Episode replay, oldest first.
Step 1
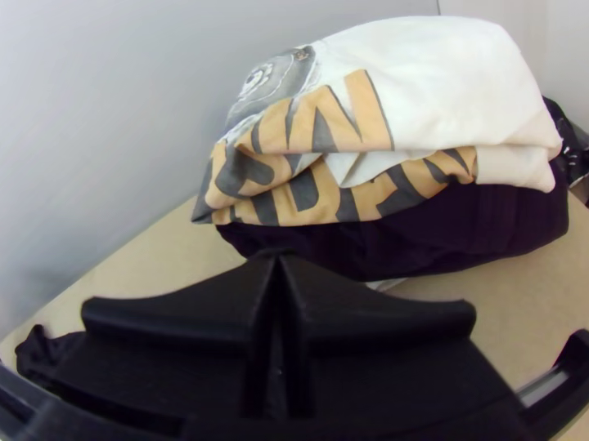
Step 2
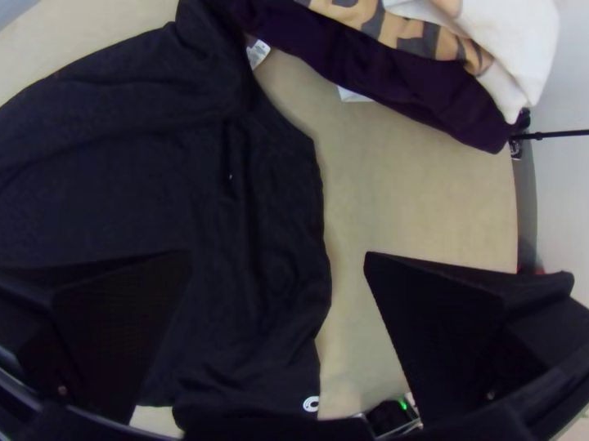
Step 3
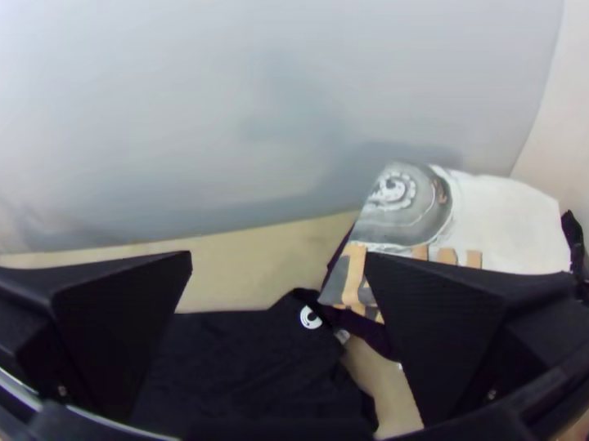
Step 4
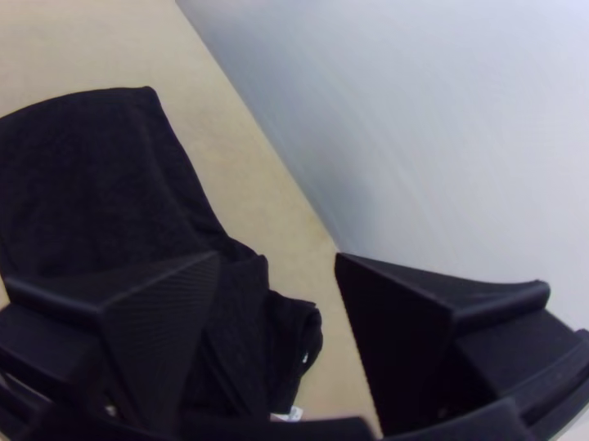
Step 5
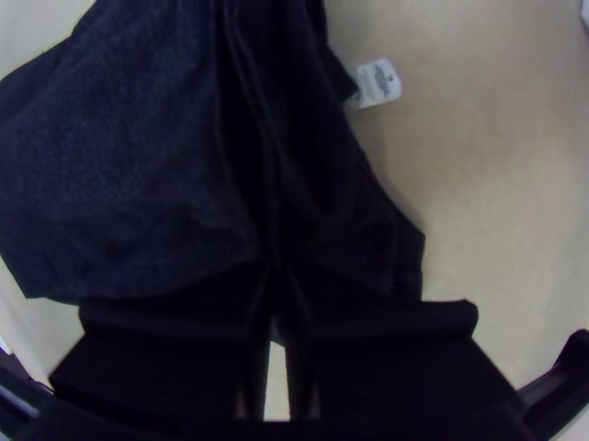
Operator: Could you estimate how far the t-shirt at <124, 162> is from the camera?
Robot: 11.6 cm
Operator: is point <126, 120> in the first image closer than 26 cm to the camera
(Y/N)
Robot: N
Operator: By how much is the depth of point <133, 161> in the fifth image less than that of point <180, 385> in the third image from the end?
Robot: 19.8 cm
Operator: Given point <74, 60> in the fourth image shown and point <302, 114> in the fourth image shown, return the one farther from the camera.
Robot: Point <302, 114> in the fourth image shown
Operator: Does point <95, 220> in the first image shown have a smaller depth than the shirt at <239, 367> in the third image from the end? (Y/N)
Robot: N
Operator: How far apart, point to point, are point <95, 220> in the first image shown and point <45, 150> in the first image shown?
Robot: 18.5 cm
